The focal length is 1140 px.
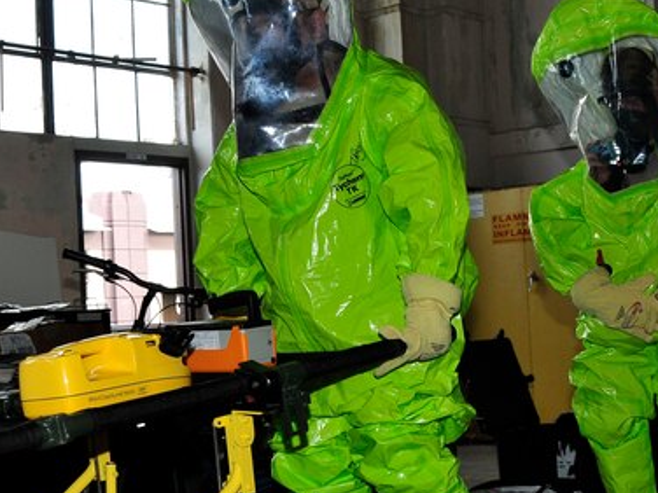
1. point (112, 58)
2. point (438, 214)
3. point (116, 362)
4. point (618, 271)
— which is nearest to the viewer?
point (116, 362)

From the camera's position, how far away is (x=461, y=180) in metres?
2.61

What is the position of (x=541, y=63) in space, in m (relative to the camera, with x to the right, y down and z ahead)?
(0.67, -0.57, 3.66)

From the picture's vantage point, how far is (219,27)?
2.78 m

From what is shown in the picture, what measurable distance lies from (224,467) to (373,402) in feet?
3.85

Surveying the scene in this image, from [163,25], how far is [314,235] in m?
6.12

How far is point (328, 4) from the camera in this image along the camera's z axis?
8.96 ft

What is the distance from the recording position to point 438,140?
262 centimetres

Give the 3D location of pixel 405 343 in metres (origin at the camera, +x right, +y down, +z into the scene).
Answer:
(0.16, 0.21, 2.46)

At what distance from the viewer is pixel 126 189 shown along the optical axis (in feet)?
26.4

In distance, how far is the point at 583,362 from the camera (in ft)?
11.6

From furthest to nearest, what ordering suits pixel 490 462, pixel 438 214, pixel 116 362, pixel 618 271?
pixel 490 462 → pixel 618 271 → pixel 438 214 → pixel 116 362

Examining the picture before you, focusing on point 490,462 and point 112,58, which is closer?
point 490,462

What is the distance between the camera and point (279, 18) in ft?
8.83

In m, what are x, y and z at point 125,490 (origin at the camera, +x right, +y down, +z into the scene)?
(-0.81, 0.97, 4.49)

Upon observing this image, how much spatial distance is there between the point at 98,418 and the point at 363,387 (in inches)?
31.0

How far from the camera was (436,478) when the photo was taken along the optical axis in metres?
2.58

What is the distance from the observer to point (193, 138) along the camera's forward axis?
8.41m

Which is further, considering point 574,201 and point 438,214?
point 574,201

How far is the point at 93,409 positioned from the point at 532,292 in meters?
5.24

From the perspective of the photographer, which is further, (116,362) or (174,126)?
(174,126)

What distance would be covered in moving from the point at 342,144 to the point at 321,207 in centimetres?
16

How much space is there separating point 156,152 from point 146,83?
0.53 meters
